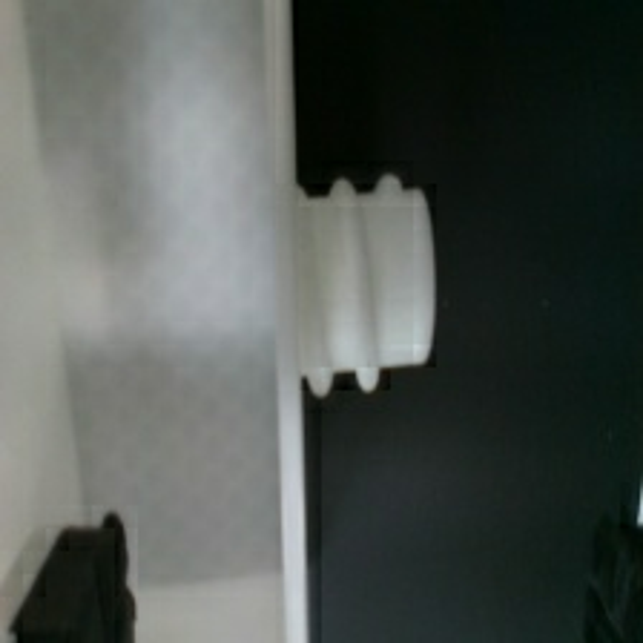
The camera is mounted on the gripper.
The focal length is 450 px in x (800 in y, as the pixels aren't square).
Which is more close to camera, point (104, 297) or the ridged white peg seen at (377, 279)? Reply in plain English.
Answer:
Of point (104, 297) and the ridged white peg seen at (377, 279), the shallower in depth is the ridged white peg seen at (377, 279).
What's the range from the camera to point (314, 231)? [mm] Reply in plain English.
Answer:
The z-distance from the camera to point (314, 231) is 85 mm.
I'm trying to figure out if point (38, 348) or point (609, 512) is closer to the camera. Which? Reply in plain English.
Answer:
In this photo, of point (38, 348) and point (609, 512), the one closer to the camera is point (38, 348).
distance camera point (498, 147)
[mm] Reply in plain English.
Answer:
Seen from the camera, point (498, 147) lies at a depth of 118 mm.
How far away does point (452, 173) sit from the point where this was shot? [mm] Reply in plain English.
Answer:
The scene depth at point (452, 173) is 118 mm.
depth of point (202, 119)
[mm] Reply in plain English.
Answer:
Point (202, 119) appears at a camera distance of 111 mm.
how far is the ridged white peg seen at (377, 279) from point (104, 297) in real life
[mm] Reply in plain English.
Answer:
The direct distance between point (104, 297) and the ridged white peg seen at (377, 279) works out to 74 mm.
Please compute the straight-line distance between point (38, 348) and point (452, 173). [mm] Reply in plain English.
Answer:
From point (38, 348) to point (452, 173) it is 110 mm.
